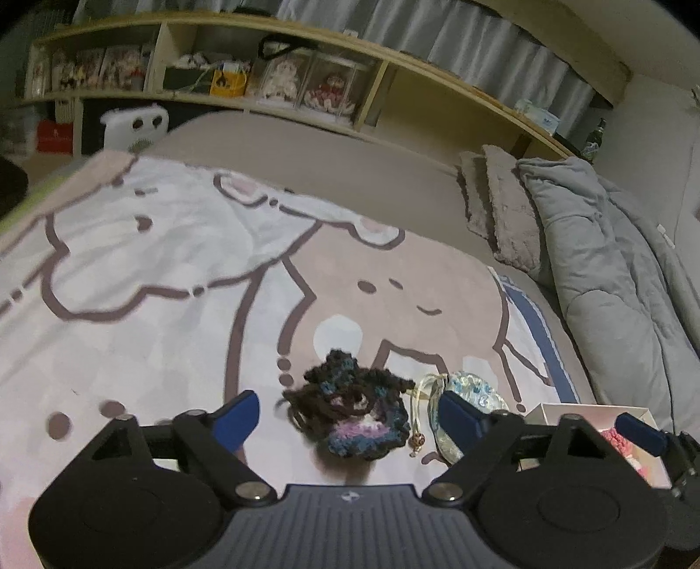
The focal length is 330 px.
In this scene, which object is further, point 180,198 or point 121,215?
point 180,198

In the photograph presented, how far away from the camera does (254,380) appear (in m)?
0.240

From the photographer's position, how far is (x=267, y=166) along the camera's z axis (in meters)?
0.539

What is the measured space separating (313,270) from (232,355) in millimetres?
148

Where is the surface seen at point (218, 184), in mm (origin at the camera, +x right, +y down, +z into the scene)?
(-187, -192, 409)

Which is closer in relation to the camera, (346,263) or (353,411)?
(353,411)

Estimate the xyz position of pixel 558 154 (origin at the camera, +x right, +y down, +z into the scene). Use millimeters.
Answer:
(726, -574, 856)

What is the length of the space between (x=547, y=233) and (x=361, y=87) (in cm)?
67.1

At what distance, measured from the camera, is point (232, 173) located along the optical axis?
443 millimetres

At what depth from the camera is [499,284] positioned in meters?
0.490

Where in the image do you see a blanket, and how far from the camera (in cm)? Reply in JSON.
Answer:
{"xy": [153, 285], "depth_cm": 26.1}

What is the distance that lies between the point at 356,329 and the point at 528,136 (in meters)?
1.226

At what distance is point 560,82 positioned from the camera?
0.856 meters

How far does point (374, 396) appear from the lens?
211 mm

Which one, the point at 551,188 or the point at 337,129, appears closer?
the point at 551,188

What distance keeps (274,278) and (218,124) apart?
0.586 meters

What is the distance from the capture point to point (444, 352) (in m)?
0.346

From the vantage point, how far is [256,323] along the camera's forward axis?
0.278 metres
